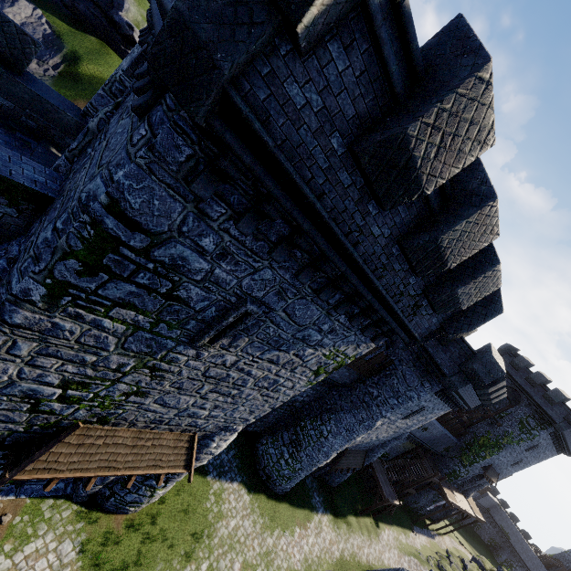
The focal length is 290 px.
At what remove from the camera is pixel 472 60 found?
358 centimetres

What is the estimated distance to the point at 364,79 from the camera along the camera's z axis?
3.67 m

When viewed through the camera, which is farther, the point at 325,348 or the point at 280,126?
the point at 325,348

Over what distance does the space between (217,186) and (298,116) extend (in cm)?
153

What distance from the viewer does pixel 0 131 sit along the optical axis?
23.1 ft

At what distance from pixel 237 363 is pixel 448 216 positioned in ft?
21.2

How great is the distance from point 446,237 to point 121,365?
7.68 metres

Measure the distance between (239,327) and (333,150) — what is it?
4.47 m

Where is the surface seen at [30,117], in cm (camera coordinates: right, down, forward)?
(-671, -442, 766)

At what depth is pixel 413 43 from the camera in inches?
140

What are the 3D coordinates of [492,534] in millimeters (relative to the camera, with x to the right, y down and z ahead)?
(41971, 50512, 59458)

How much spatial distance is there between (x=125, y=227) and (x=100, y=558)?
1404 centimetres

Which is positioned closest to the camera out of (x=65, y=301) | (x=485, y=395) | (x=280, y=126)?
(x=280, y=126)

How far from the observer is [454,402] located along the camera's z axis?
69.9 feet

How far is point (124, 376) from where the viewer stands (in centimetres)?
729

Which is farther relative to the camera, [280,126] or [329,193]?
[329,193]

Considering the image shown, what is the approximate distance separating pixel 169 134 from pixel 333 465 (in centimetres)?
2383

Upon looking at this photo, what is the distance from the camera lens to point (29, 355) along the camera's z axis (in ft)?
19.1

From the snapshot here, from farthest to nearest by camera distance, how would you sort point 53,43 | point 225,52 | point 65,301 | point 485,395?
point 53,43
point 485,395
point 65,301
point 225,52

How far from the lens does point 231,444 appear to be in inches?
803

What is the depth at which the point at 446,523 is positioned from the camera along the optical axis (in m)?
52.0

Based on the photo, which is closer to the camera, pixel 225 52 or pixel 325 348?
pixel 225 52

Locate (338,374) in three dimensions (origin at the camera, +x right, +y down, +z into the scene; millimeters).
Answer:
(3417, 5727, 18899)
